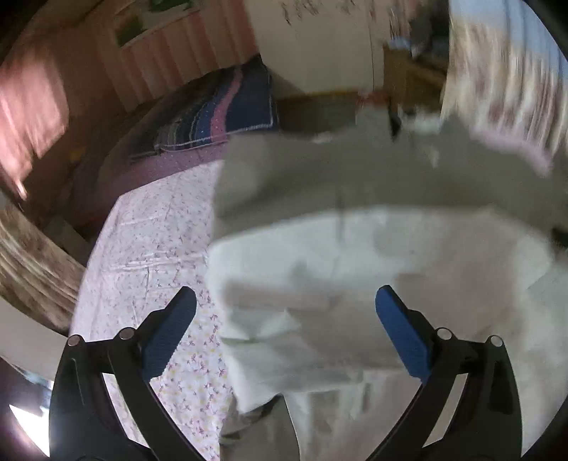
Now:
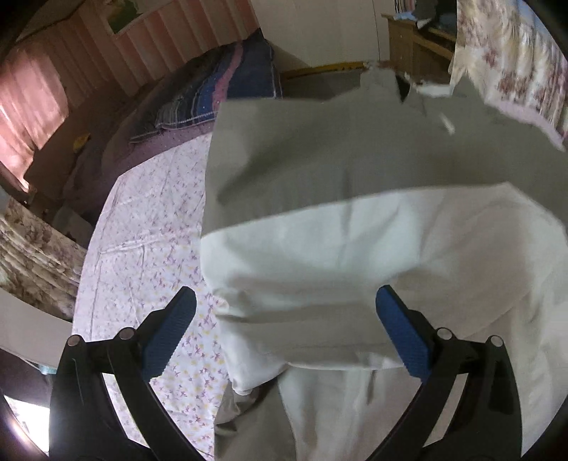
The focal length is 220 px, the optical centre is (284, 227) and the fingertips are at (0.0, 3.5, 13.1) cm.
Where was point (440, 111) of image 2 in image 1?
[429, 145]
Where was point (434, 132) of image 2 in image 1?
[422, 163]
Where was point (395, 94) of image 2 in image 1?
[387, 133]
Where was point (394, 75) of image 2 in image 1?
[387, 114]
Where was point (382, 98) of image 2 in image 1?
[372, 139]
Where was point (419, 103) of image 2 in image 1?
[407, 142]
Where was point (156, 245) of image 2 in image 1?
[161, 267]
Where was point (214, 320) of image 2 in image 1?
[219, 340]
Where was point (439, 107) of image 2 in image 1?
[428, 142]
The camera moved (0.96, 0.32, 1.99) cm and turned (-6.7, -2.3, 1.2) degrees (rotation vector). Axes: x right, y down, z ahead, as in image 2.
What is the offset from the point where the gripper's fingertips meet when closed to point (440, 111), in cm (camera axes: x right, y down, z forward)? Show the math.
In image 1: (429, 145)
Lens distortion: too large to triangulate
Depth by eye ≈ 16.3 cm
Right of the camera ≈ 16.5 cm
Down from the camera ≈ -12.2 cm
Offset = (right, down, depth) − fingertips = (16.5, -12.2, 16.3) − (0.0, 3.5, 13.1) = (16.5, -15.7, 3.2) cm
Between the fingers? no
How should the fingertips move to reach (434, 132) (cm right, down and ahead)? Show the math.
In image 1: (422, 163)
Lens distortion: too large to triangulate
Depth by eye ≈ 15.5 cm
Right of the camera ≈ 14.0 cm
Down from the camera ≈ -8.8 cm
Offset = (right, down, depth) − fingertips = (14.0, -8.8, 15.5) − (0.0, 3.5, 13.1) = (14.0, -12.3, 2.4) cm
Between the fingers? no
